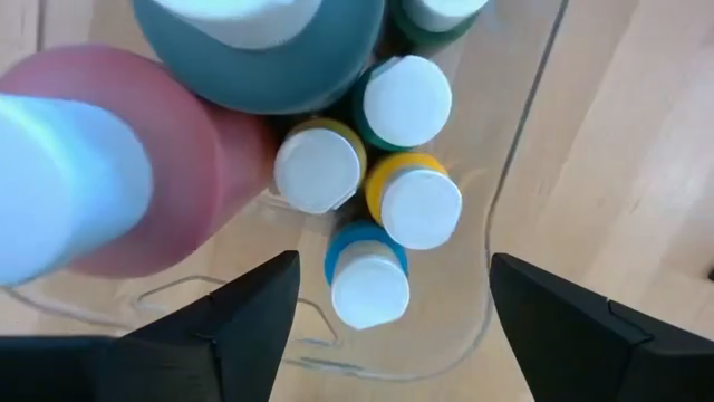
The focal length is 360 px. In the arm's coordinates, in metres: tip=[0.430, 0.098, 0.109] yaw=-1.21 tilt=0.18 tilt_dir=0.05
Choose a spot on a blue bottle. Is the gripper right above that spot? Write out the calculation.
Blue bottle: pixel (366, 277)
Going straight down, the gripper lands at: (389, 257)
Error right in the image ~ -0.008 m
Error up in the image ~ -0.007 m
Image right, in the arm's axes = (cos(yaw), sin(yaw)) = (cos(-1.21), sin(-1.21)) = (0.353, -0.936)
Image up, in the arm's axes = (-sin(yaw), cos(yaw)) = (0.936, 0.353)
Move = error right * image right + error up * image up = -0.008 * (0.353, -0.936) + (-0.007) * (0.936, 0.353) = (-0.009, 0.005) m
Goal = tip + move = (0.430, 0.098) + (-0.009, 0.005) = (0.421, 0.103) m
Length of the move = sqrt((-0.009)**2 + 0.005**2) = 0.010 m
Lined up (within 0.02 m)? 0.010 < 0.02, so yes
